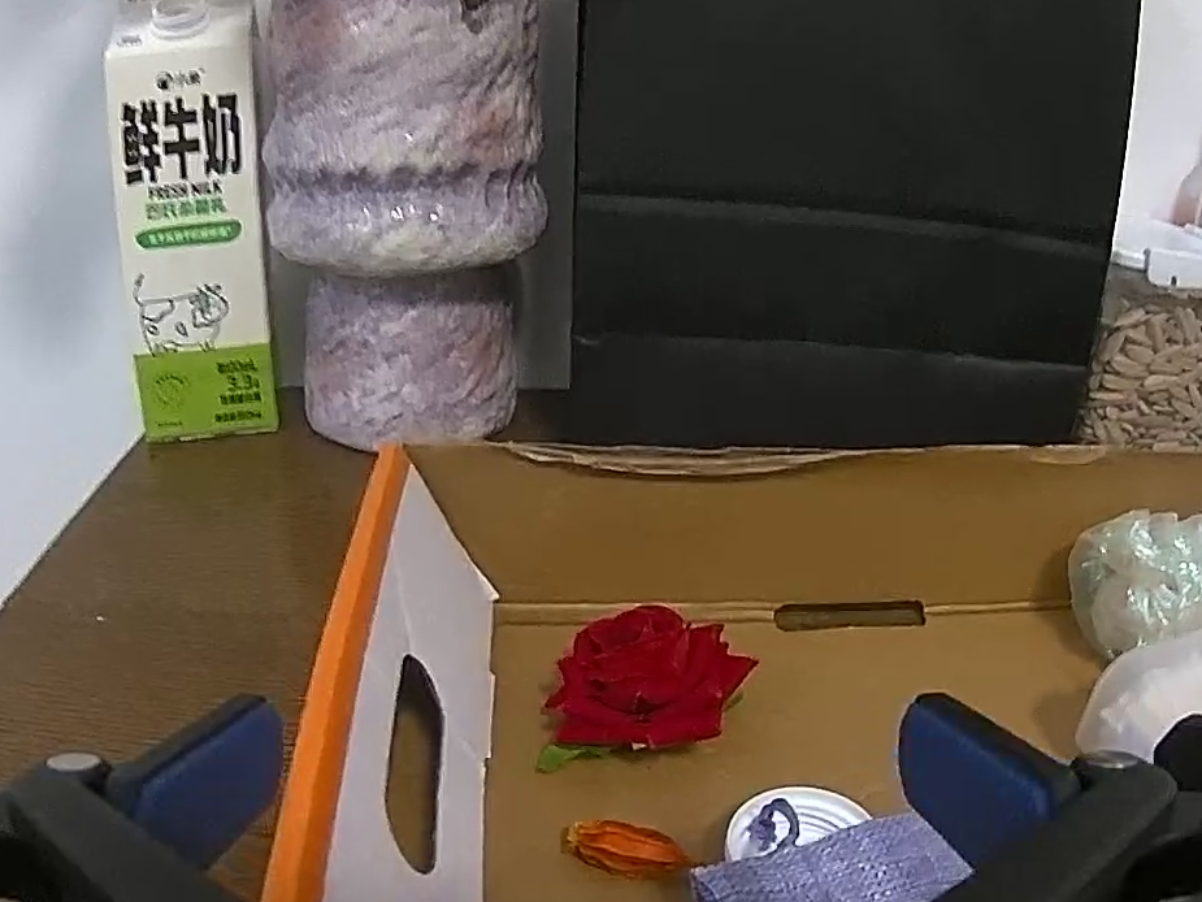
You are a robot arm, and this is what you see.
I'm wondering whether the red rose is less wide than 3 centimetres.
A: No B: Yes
A
